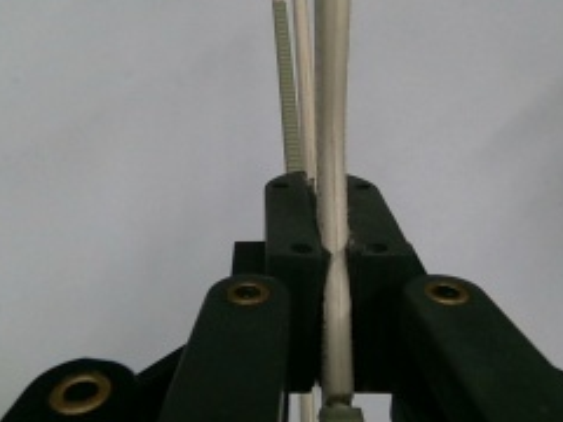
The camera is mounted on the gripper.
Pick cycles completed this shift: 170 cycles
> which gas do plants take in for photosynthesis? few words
Carbon dioxide
> At what distance from the camera does point x=350, y=324 appear?
3.4 inches
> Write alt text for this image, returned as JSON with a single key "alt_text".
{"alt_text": "Black robotic gripper with brass-ringed joints and long, thin pale strips running up between its jaws against a plain light grey background"}
> By what amount is point x=186, y=155 deeper than the thin cream bar seen at x=329, y=78?
7.6 inches
> What's the straight distance from the thin cream bar seen at x=329, y=78 over to point x=160, y=343?
6.8 inches
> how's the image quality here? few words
Slightly soft and low-res
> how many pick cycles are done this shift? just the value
170 cycles
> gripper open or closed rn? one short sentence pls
The gripper is closed, or nearly so, around a pale strip.
> What's the z-distance of point x=10, y=94 from the camera?
11.2 inches
